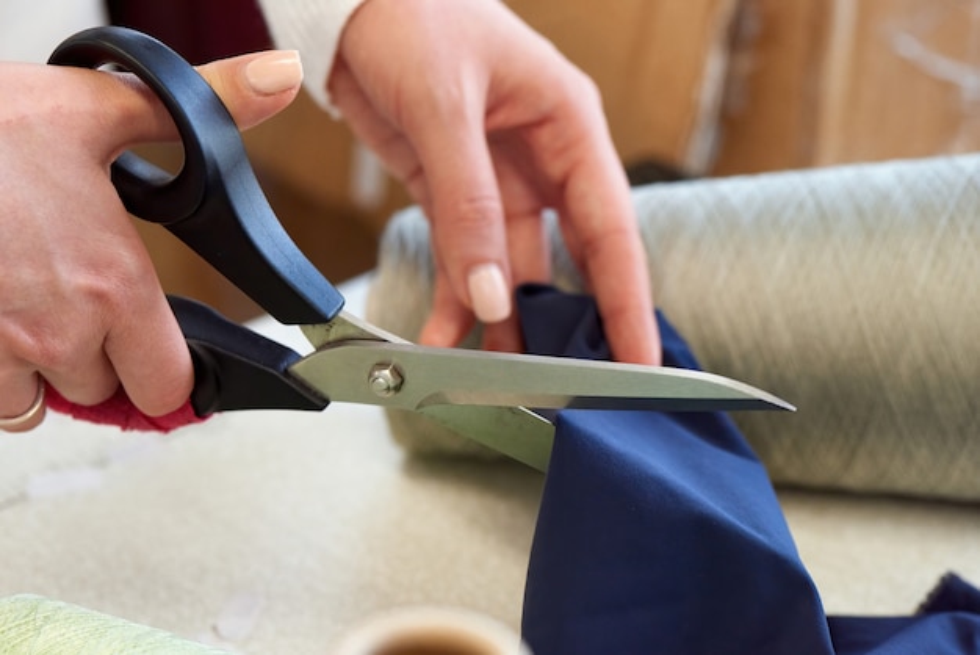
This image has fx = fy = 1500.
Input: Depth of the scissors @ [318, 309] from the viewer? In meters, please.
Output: 0.424 meters
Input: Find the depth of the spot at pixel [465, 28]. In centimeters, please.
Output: 50.2 centimeters
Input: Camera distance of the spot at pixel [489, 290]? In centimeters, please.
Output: 49.4 centimeters
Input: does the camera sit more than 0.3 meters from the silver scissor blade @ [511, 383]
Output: Yes
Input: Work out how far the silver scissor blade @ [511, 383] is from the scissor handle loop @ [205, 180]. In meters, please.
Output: 0.100 meters
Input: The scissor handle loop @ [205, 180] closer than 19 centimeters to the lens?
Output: No
